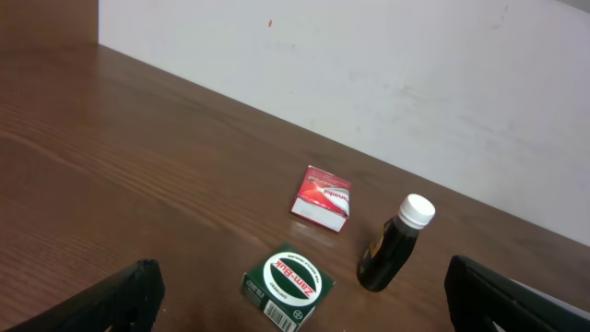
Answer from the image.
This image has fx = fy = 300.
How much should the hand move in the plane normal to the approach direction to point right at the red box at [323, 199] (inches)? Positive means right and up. [1.2, -5.1]
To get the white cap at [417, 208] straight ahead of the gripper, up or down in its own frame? down
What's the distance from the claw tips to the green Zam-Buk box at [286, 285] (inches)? 6.9
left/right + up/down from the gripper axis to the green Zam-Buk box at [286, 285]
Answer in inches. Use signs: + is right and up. [-0.4, -5.2]
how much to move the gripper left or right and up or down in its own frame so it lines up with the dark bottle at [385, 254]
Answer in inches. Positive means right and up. [3.5, -5.5]
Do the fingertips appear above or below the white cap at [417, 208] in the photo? below
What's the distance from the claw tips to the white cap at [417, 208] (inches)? 8.4
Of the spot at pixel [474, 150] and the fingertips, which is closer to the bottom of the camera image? the fingertips
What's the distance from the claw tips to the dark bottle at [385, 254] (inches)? 9.0
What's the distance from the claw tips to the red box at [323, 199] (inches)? 11.0
